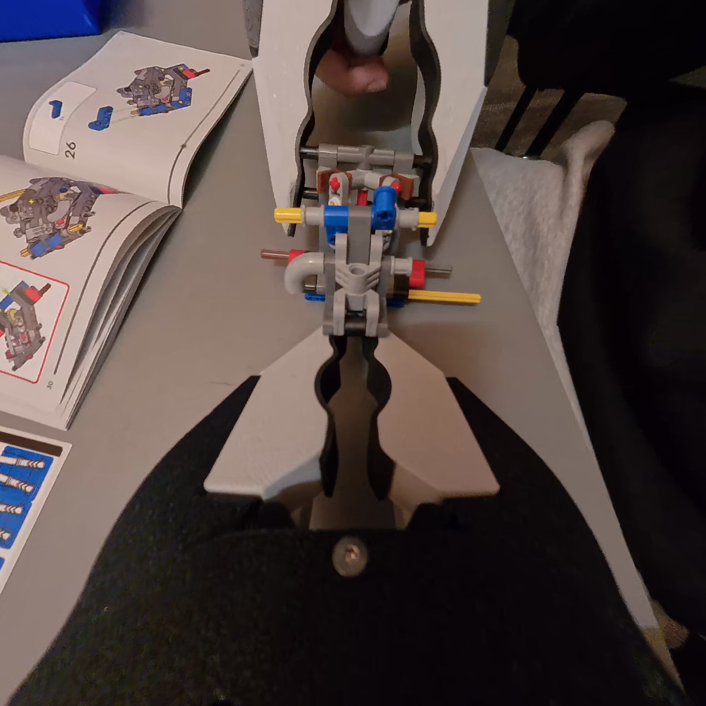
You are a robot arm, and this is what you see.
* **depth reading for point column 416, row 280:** 15.7 cm
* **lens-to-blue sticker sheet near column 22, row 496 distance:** 13.8 cm
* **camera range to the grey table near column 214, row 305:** 16.6 cm
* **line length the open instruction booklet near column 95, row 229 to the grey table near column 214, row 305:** 6.7 cm
